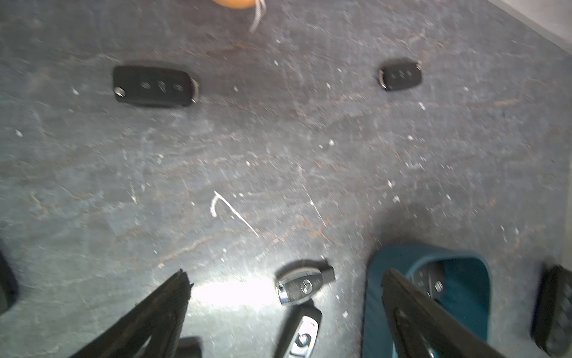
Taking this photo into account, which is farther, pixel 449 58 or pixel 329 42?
pixel 449 58

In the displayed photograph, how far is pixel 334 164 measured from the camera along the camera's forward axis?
26.4cm

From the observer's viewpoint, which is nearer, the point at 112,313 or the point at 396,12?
the point at 112,313

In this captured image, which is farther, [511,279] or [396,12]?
[511,279]

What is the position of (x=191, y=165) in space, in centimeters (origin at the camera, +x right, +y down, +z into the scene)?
(-9.9, -0.6, 21.1)

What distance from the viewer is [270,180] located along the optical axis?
238mm

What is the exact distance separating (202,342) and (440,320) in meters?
0.24

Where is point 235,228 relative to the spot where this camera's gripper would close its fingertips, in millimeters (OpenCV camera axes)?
(-56, 10, 131)

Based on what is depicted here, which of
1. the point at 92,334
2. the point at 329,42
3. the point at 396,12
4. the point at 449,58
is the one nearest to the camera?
the point at 92,334

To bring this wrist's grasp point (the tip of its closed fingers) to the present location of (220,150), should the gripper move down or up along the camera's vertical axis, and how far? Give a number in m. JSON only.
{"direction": "up", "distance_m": 0.072}

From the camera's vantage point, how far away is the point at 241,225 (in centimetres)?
22.8

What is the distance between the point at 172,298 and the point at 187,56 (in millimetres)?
212

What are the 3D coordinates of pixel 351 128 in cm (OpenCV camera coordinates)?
(9.1, -5.5, 27.2)

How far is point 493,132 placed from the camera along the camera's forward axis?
367 mm

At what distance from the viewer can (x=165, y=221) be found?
0.20m

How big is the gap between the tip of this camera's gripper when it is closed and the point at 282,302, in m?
0.16

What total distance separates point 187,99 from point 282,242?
0.18 meters

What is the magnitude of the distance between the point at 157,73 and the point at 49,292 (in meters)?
0.21

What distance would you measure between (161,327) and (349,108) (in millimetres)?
272

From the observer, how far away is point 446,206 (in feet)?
1.09

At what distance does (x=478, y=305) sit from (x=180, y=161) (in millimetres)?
424

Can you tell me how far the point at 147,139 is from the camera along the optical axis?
0.20 metres

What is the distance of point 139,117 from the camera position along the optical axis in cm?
19.6

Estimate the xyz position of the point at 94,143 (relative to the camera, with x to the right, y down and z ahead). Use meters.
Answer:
(-0.177, -0.024, 0.186)

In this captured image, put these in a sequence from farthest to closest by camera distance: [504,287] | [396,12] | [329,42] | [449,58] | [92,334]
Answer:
[504,287]
[449,58]
[396,12]
[329,42]
[92,334]

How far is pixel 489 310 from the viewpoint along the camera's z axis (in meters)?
0.27

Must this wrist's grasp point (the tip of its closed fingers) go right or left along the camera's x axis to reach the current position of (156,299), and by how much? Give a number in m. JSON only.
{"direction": "left", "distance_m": 0.047}
